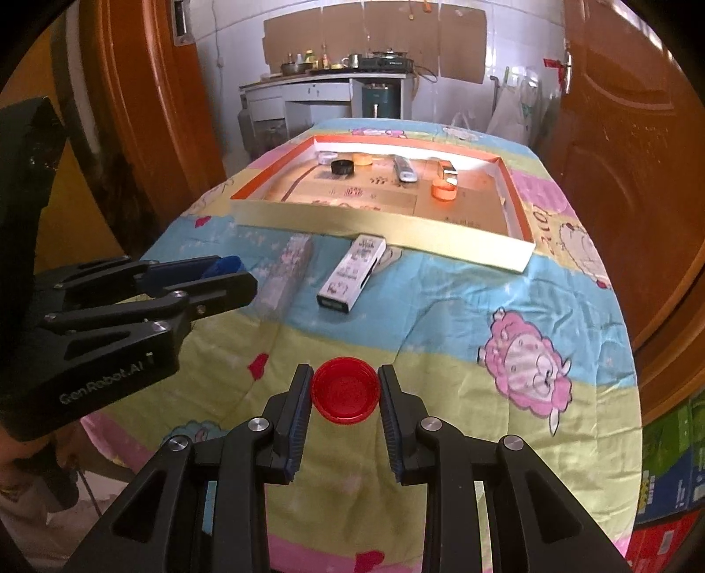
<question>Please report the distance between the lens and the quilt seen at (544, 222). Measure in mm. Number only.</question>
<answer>260</answer>
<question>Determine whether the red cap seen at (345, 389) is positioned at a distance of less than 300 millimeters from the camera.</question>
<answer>yes</answer>
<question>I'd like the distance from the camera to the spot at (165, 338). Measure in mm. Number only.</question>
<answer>75</answer>
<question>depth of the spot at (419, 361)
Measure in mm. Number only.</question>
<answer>162</answer>
